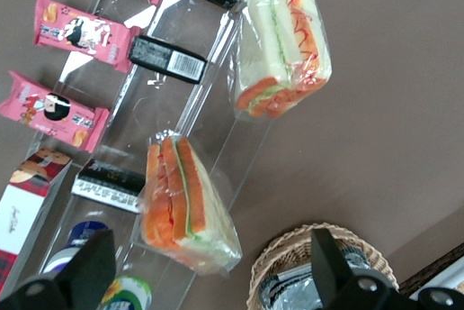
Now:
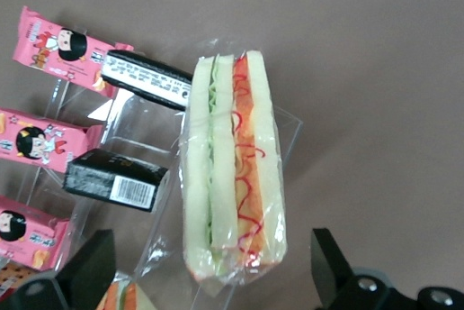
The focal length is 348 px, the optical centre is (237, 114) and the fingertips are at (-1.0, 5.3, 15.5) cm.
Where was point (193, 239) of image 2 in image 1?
[272, 59]
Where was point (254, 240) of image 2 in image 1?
[313, 62]
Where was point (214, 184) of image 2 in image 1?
[281, 31]
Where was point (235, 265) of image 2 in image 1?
[301, 75]
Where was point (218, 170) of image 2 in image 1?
[282, 23]
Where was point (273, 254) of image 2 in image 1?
[325, 72]
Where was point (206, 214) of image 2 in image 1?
[278, 48]
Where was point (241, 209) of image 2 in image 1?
[301, 47]
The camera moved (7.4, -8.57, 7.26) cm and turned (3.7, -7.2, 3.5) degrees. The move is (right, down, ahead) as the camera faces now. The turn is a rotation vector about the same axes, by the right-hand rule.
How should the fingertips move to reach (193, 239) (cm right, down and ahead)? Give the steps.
Match in image 1: (272, 59)
Lens distortion: small
With the camera's turn undone = (272, 59) rotated by (-3.7, 7.2, -3.5) degrees = (314, 78)
Shift in y = 78 - 239 = -161 px
Pixels from centre = 78 - 114 = -36 px
Depth = (focal length × move down - pixels from centre × move ahead) / shift = (348 × (-8.57) - (-36) × 7.26) / (-161) = (-2982.36 - (-261.36)) / (-161) = -2721 / (-161) = 16.9 cm
Right of the camera = (x - centre x) × depth / focal length = (193 - 237) × 16.9 / 348 = -2.1 cm
Down from the camera = (y - centre y) × depth / focal length = (239 - 114) × 16.9 / 348 = 6.1 cm
Offset = (right, down, depth) - fingertips = (-2.1, 6.1, 16.9) - (-1.0, 5.3, 15.5) = (-1.1, 0.8, 1.4) cm
Would the fingertips close on that exact spot? maybe
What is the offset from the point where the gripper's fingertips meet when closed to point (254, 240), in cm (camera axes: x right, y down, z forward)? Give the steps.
Match in image 1: (313, 62)
Lens distortion: small
With the camera's turn undone = (313, 62) rotated by (-3.7, 7.2, -3.5) degrees = (357, 77)
Shift in y = 77 - 240 = -163 px
Pixels from centre = 77 - 114 = -37 px
Depth = (focal length × move down - pixels from centre × move ahead) / shift = (348 × (-8.57) - (-37) × 7.26) / (-163) = (-2982.36 - (-268.62)) / (-163) = -2713.74 / (-163) = 16.6 cm
Right of the camera = (x - centre x) × depth / focal length = (254 - 237) × 16.6 / 348 = 0.8 cm
Down from the camera = (y - centre y) × depth / focal length = (240 - 114) × 16.6 / 348 = 6.0 cm
Offset = (right, down, depth) - fingertips = (0.8, 6.0, 16.6) - (-1.0, 5.3, 15.5) = (1.8, 0.7, 1.1) cm
Would the fingertips close on that exact spot? maybe
